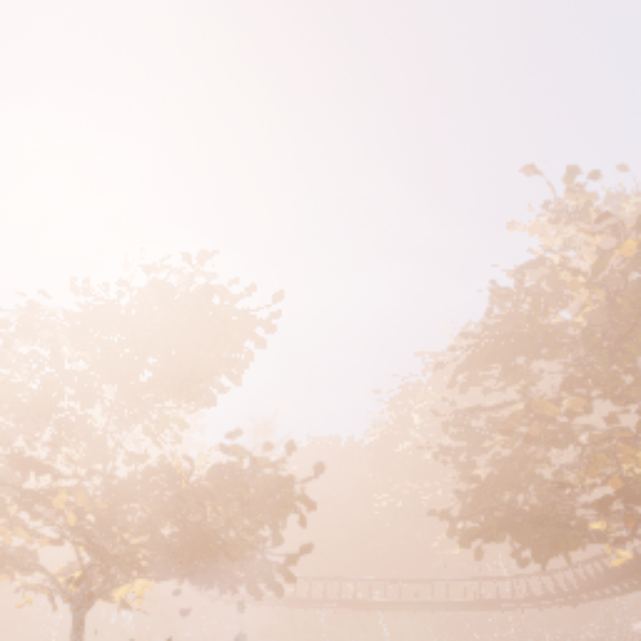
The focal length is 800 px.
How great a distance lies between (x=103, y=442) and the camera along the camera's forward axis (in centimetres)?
2255

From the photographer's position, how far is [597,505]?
29326mm

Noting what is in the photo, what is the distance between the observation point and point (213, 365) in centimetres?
2361

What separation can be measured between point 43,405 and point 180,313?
15.6 feet

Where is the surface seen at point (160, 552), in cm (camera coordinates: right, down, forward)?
(-433, 628, 2055)

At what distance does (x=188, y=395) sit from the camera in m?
23.0

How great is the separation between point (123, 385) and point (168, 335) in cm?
203

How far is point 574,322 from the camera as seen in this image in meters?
39.0

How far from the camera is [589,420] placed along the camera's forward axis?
64768 millimetres

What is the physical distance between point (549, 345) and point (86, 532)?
17321 mm

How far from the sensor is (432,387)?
66687mm

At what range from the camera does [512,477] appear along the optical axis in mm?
33372

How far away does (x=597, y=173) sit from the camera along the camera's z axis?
3561cm

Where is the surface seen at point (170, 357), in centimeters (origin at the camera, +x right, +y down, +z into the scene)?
(-435, 115, 2283)

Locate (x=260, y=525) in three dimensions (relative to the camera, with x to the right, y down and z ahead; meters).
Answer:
(-1.63, 5.55, 21.00)
